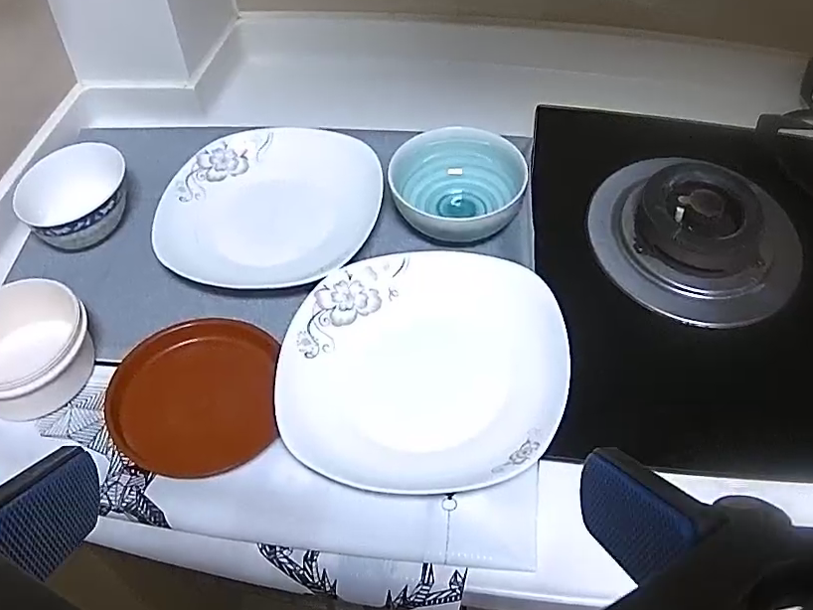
**Question:** To drag the cream bowl at [25, 345] toward the middle of the image, which side of it do you hold, right or left?
**Answer:** right

**Question:** Of left or right, which half of the picture lacks the brown round plate at [194, 397]?
**Answer:** right

